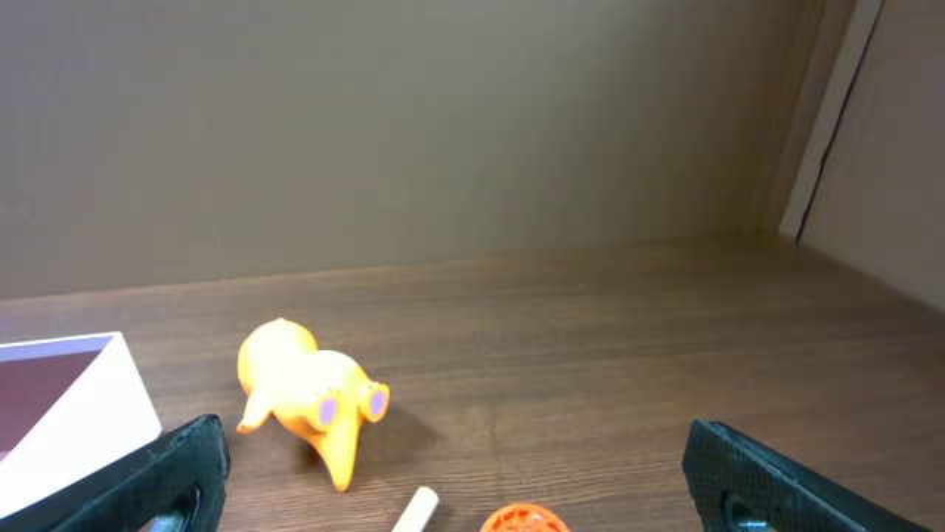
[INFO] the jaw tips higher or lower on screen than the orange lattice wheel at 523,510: higher
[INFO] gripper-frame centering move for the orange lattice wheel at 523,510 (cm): 3.1 right, then 17.2 down
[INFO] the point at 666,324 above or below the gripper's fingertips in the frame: above
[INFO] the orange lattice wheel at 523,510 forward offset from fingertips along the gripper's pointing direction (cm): 12.0
